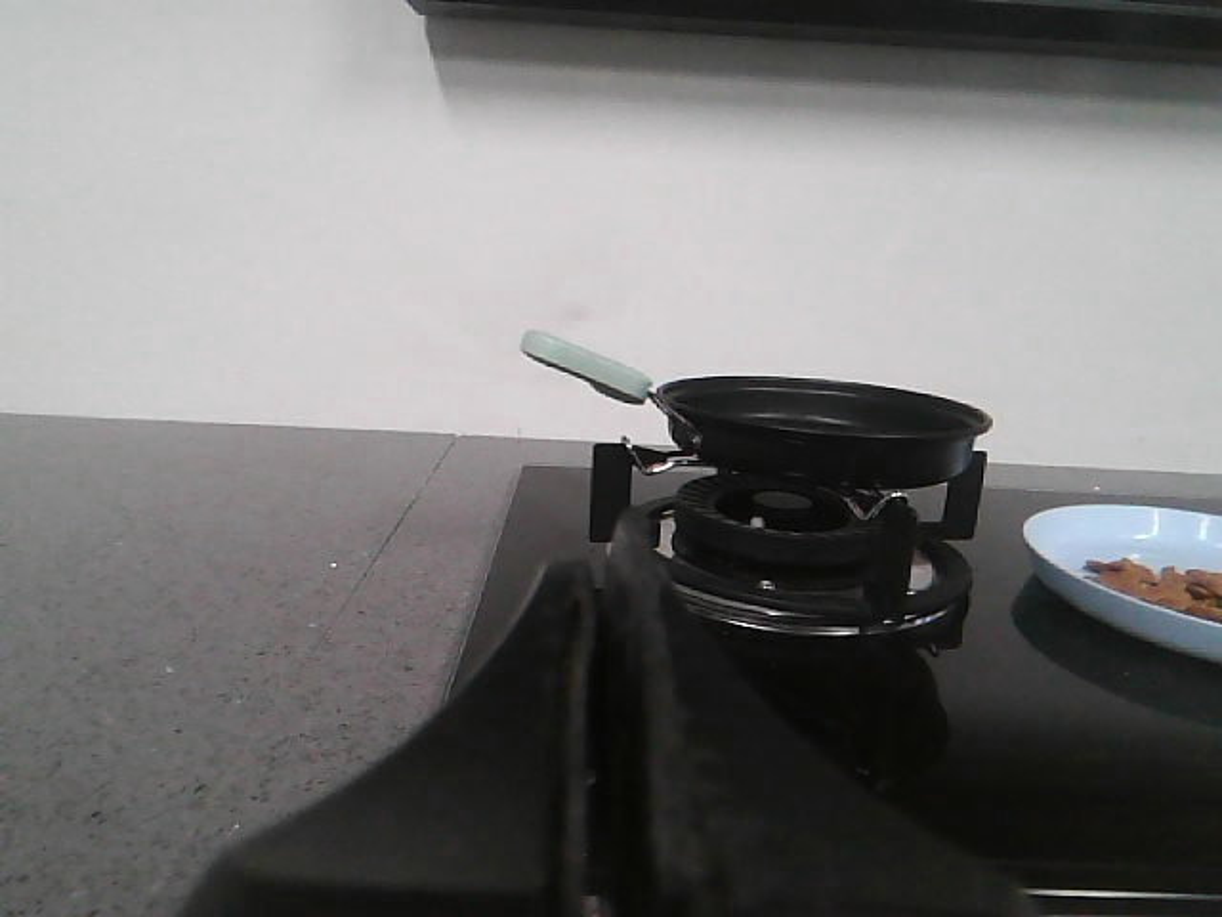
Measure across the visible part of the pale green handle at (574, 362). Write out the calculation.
Physical span ≈ 6.4 cm
Opposite edges: (521, 340), (650, 394)
Span in pixels = √((650 − 521)² + (394 − 340)²) = 140 px
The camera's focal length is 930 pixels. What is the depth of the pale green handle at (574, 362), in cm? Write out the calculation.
Depth = focal length × physical span / span in pixels = 930 × 6.4 / 140 = 42.5 cm
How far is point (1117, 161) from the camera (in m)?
0.714
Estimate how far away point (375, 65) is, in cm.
69.2
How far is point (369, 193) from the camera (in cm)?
71.5
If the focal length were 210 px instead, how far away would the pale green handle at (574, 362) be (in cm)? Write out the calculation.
Depth = focal length × physical span / span in pixels = 210 × 6.4 / 140 = 9.6 cm
